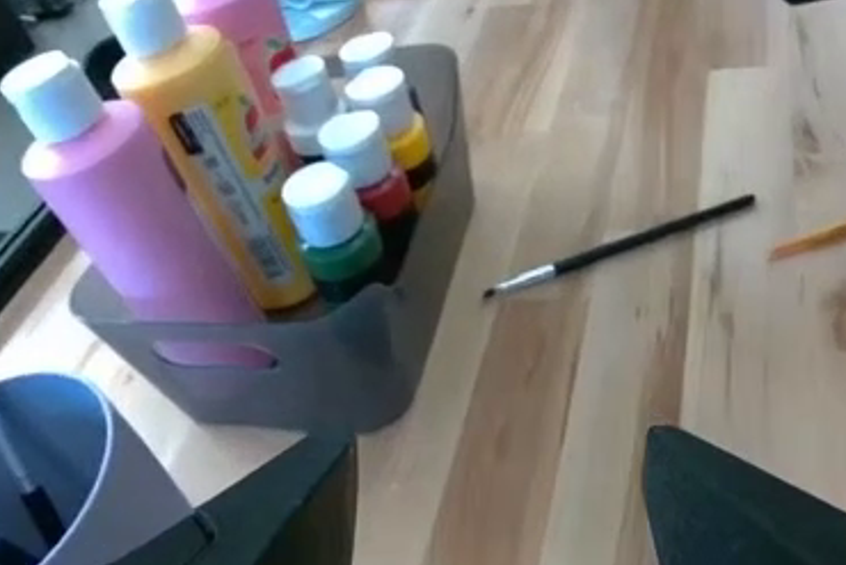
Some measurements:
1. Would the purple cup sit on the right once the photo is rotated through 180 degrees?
yes
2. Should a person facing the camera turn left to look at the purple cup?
no
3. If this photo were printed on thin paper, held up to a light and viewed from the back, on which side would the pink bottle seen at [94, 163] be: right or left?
right
